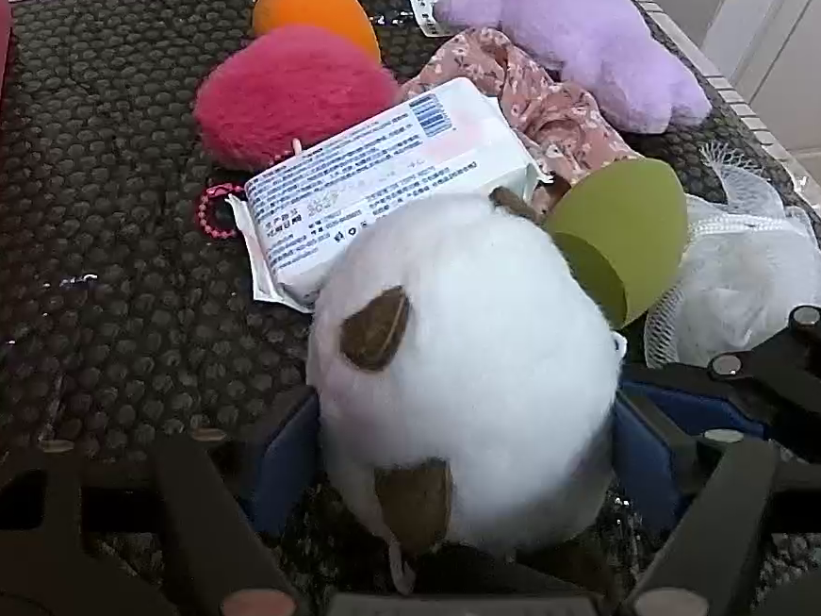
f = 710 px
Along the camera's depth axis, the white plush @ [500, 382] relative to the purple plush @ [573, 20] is closer.
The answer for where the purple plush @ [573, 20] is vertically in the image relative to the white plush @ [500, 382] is up.
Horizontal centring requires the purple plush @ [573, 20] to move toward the left.
